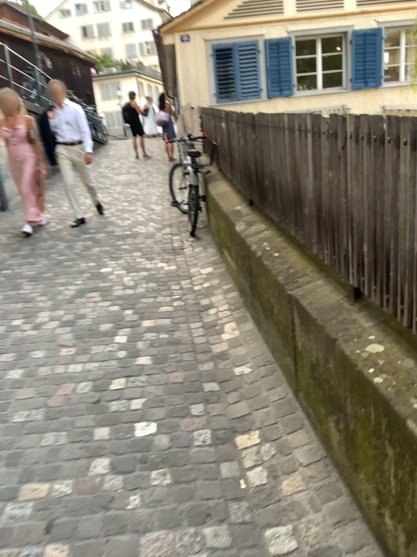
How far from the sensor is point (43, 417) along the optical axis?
2.28 meters

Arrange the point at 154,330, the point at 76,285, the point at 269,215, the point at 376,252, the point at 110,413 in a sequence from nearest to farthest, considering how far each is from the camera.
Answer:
the point at 376,252 < the point at 110,413 < the point at 269,215 < the point at 154,330 < the point at 76,285

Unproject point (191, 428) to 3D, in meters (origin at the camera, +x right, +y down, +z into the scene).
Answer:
(-0.08, 0.70, 2.15)

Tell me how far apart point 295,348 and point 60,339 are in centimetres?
167

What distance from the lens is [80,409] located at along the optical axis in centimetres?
233

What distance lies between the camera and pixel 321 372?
1.73m

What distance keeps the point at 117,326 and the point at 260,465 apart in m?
1.59

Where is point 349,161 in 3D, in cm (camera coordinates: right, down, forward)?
(46, -38, 152)

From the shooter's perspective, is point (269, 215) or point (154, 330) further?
point (154, 330)

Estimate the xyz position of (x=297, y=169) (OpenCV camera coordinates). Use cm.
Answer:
(39, -48, 208)

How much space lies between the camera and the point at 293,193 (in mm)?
2191

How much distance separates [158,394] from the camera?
242cm

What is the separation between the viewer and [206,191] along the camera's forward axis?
456 cm

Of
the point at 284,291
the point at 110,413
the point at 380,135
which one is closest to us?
the point at 380,135

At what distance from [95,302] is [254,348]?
1.45 m

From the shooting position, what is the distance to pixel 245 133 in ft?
10.2

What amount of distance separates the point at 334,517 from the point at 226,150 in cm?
329

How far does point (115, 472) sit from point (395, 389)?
1.21 meters

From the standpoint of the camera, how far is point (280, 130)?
2277 mm

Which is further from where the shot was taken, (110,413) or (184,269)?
(184,269)

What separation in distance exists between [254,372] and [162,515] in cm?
95

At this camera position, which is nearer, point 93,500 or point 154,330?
point 93,500

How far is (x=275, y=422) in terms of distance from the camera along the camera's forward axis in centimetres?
210
